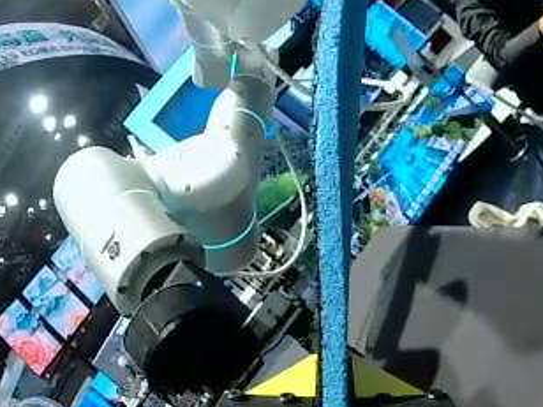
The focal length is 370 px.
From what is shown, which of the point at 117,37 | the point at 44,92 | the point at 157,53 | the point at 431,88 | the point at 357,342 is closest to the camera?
the point at 357,342

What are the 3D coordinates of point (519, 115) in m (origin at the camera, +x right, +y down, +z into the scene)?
(1.019, -0.394, 1.290)

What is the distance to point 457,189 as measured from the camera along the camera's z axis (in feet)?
8.362

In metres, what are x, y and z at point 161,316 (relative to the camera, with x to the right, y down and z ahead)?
(-0.067, 0.064, 0.206)

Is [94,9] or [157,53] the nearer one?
[94,9]

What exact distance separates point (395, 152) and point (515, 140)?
2.850 ft

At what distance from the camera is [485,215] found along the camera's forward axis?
2.523 ft

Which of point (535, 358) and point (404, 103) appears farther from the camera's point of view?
point (404, 103)

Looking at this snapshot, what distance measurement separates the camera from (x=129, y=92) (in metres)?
5.685

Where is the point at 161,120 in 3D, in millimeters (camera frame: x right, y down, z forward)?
(-714, -520, 2271)

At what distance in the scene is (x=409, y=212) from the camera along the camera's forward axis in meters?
2.425

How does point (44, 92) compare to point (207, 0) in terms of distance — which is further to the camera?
point (44, 92)

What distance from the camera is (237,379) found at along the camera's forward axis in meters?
0.255

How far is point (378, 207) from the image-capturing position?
2.453 metres

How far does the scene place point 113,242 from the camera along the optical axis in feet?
0.947

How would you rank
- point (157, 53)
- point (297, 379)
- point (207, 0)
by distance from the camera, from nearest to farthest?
point (297, 379)
point (207, 0)
point (157, 53)

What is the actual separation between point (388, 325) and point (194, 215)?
35.8cm

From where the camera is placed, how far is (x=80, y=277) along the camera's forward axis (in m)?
6.018

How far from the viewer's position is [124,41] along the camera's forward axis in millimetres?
4995

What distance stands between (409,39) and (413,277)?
2071 millimetres

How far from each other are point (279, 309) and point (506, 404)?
0.214m

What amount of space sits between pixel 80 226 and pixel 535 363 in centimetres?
42.6

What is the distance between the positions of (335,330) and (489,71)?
5.644 ft
